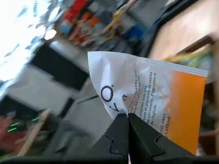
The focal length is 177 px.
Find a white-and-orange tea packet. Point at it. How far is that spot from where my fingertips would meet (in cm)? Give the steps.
Where the fingertips would meet: at (127, 123), depth ≈ 11.0 cm
White-and-orange tea packet: at (153, 104), depth ≈ 11.1 cm
Ahead = object depth - fingertip depth = 11.1 - 11.0 = 0.1 cm
Right of the fingertips ≈ 1.7 cm
Down from the fingertips ≈ -1.1 cm
Straight-line distance = sqrt(ahead^2 + right^2 + down^2) = sqrt(0.1^2 + 1.7^2 + (-1.1)^2) = 2.0 cm
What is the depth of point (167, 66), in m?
0.117
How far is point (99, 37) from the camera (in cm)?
284.3
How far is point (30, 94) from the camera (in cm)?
428.9
